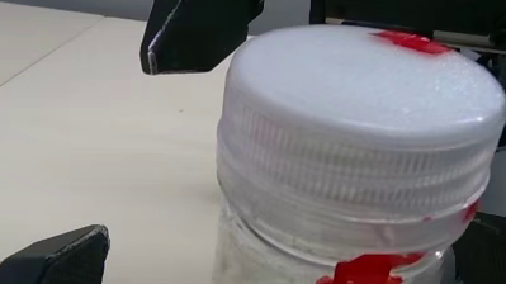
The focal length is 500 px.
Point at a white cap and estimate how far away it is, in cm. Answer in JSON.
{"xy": [360, 132], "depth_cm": 5.7}
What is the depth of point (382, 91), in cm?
6.3
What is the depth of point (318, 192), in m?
0.060
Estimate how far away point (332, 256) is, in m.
0.066
